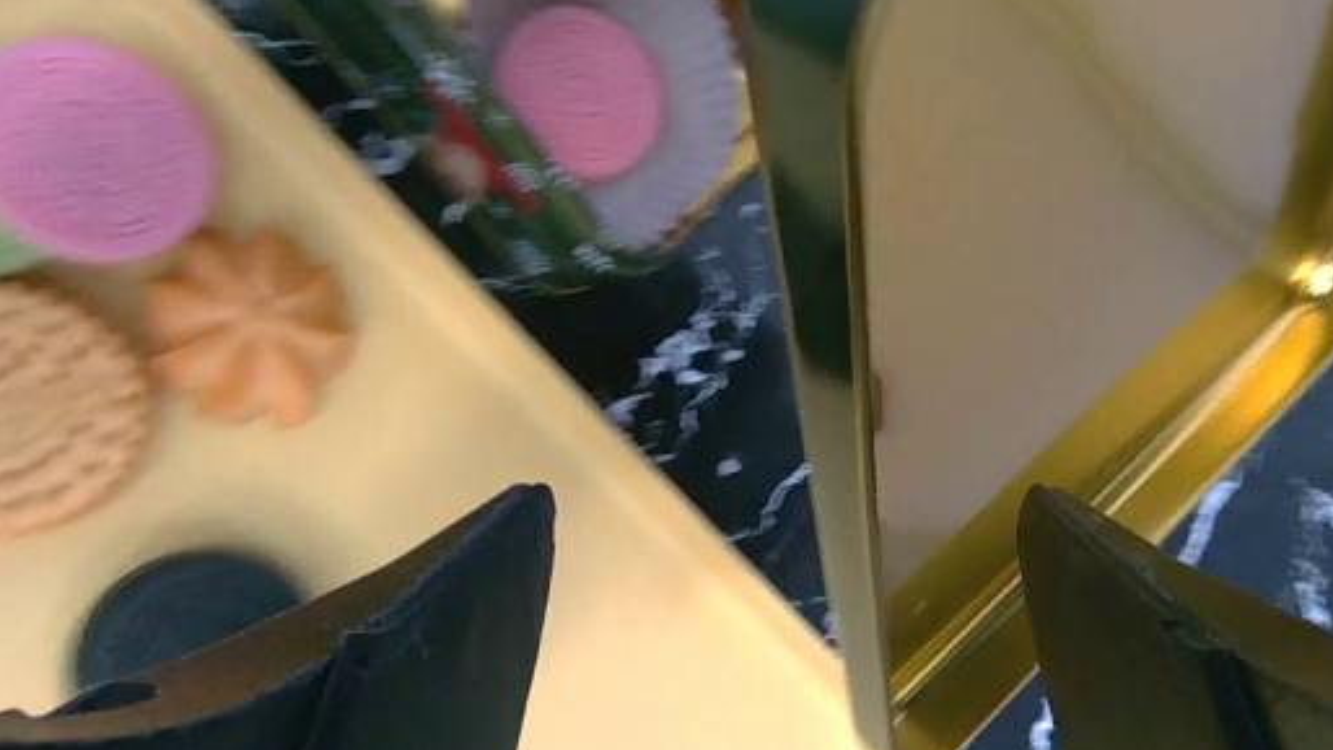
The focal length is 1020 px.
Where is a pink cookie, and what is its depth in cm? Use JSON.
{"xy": [89, 154], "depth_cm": 19.5}
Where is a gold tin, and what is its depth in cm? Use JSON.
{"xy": [1113, 97], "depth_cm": 15.5}
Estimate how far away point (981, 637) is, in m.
0.205
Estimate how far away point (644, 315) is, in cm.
27.9
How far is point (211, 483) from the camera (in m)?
0.216
